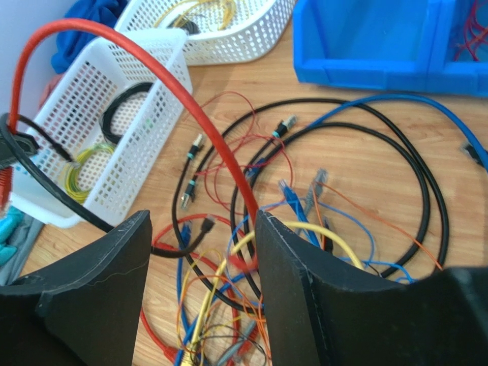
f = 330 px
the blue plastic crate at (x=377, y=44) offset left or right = 0.240 m right
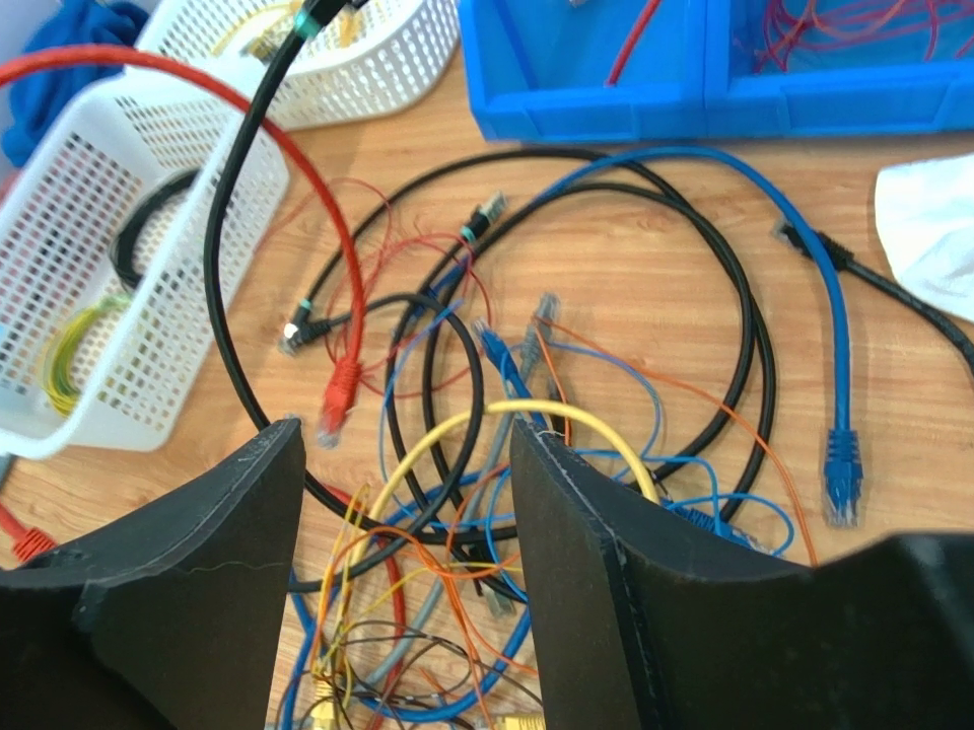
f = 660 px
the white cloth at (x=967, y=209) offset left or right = 0.277 m right
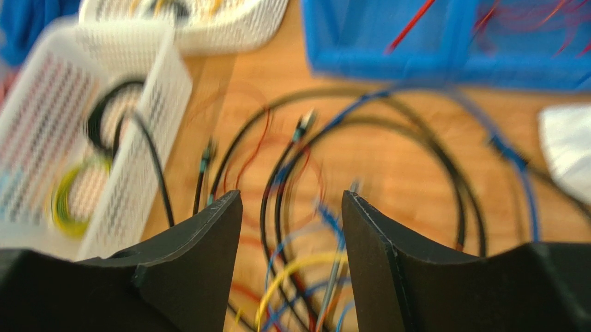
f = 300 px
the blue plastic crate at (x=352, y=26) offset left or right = 0.082 m right
